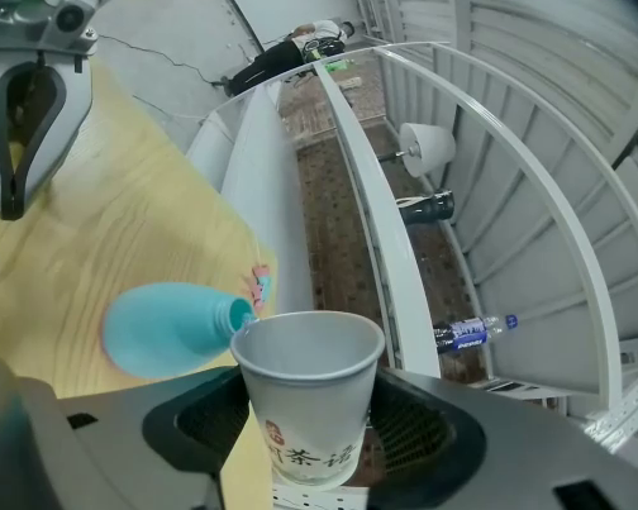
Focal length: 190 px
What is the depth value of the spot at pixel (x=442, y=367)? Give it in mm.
About 692 millimeters from the camera.
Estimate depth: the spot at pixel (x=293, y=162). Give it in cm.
It's roughly 138 centimeters from the lens.
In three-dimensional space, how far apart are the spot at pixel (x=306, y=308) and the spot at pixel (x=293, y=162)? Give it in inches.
The distance is about 43 inches.
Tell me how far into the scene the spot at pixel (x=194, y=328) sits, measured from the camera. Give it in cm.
Roughly 9 centimeters from the viewpoint.
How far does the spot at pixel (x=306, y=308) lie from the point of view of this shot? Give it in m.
0.87 meters.
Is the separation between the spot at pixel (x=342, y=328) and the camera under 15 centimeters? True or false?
true
